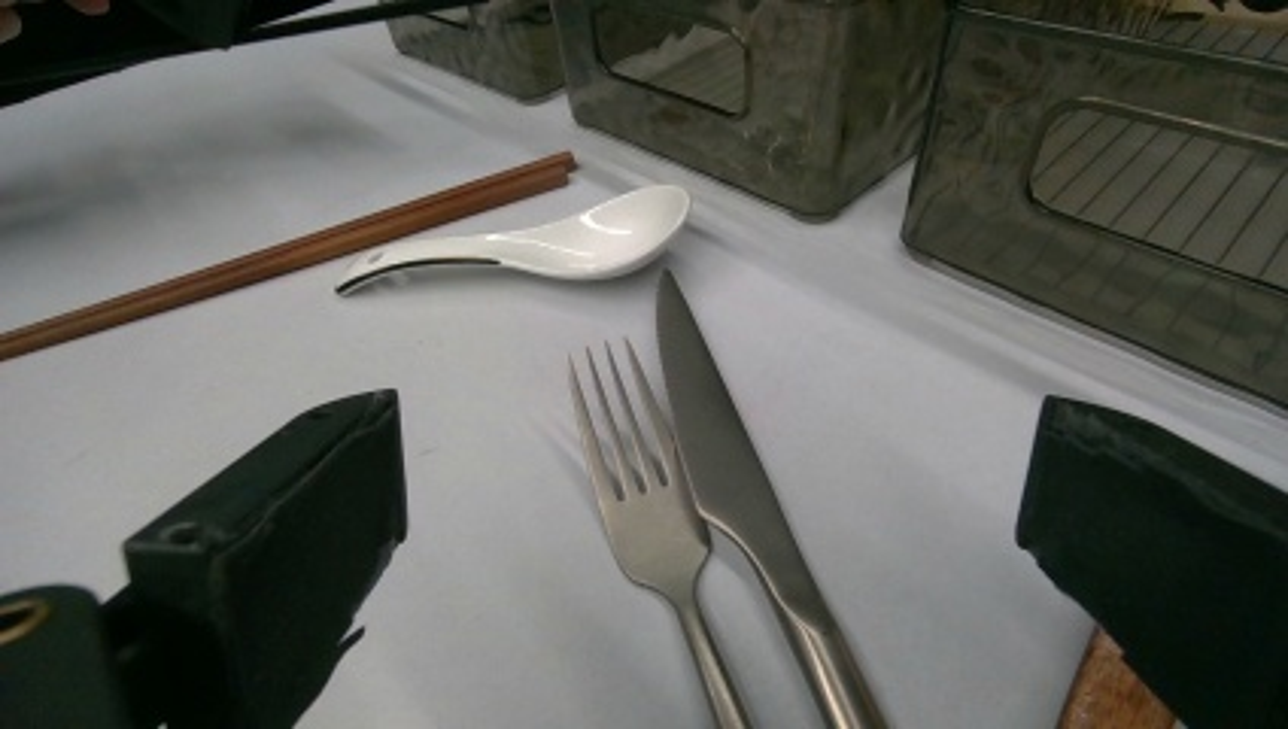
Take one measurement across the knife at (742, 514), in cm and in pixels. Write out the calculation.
Real size ≈ 1.6 cm
Endpoints: (717, 526), (777, 498)
Size in the image = √((777 - 717)² + (526 - 498)²) = 66 px
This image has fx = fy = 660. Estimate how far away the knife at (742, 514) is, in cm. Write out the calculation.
Depth = focal length · real size / size in the image = 660 · 1.6 / 66 = 16.0 cm
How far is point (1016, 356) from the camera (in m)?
0.18
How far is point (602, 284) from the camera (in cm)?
22.9
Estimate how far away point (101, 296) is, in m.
0.27
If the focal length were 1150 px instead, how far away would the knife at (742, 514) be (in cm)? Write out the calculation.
Depth = focal length · real size / size in the image = 1150 · 1.6 / 66 = 27.9 cm
